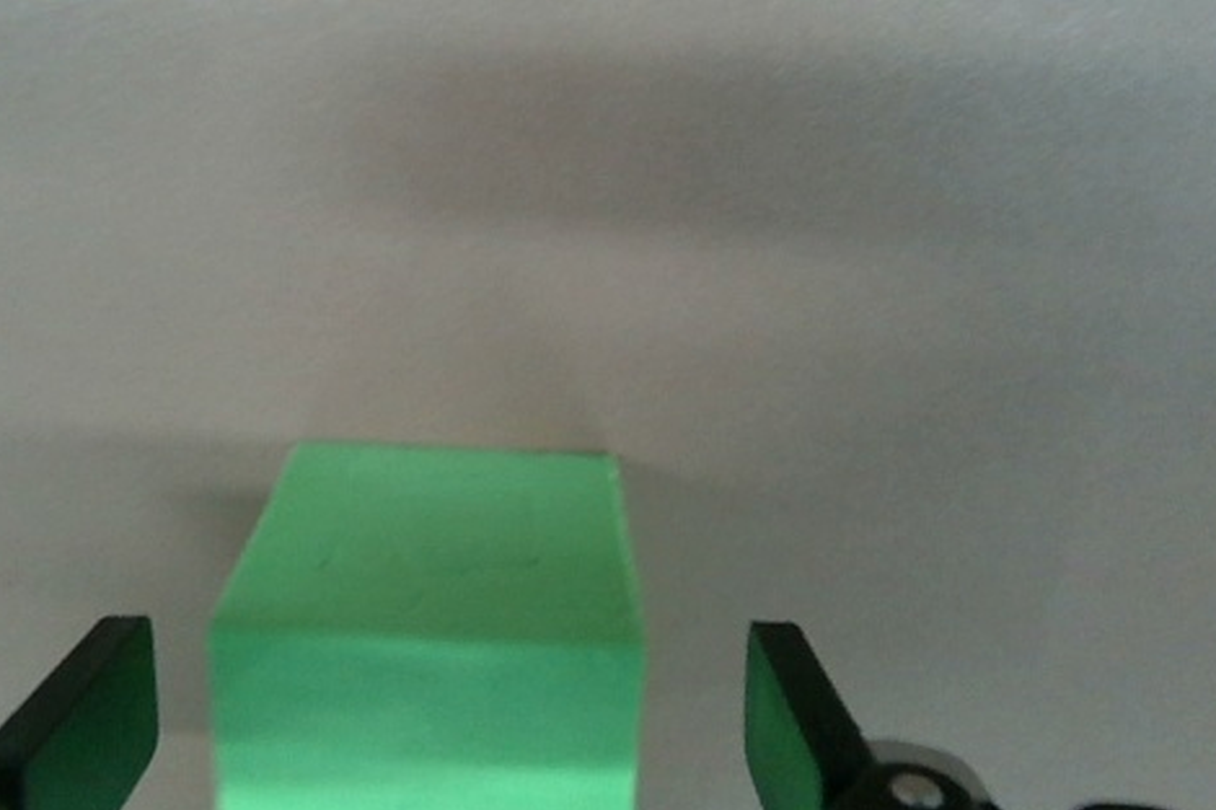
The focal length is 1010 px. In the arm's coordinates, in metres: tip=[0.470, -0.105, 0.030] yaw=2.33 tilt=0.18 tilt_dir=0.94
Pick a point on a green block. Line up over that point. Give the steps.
Green block: pixel (428, 702)
Spot straight below the gripper: (449, 677)
Gap right in the image ≈ -0.002 m
Gap up in the image ≈ 0.011 m, after correcting for the viewing angle (in raw pixels, the point is below the landing spot)
Image right, in the arm's axes = (cos(yaw), sin(yaw)) = (cos(2.33), sin(2.33)) = (-0.688, 0.725)
Image up, in the arm's axes = (-sin(yaw), cos(yaw)) = (-0.725, -0.688)
Move = gap right * image right + gap up * image up = -0.002 * (-0.688, 0.725) + 0.011 * (-0.725, -0.688) = (-0.007, -0.009) m
Target = tip + move = (0.470, -0.105) + (-0.007, -0.009) = (0.463, -0.114) m
Distance to move = sqrt((-0.007)^2 + (-0.009)^2) = 0.011 m
Already lined up (within 0.02 m)? 0.011 < 0.02, so yes
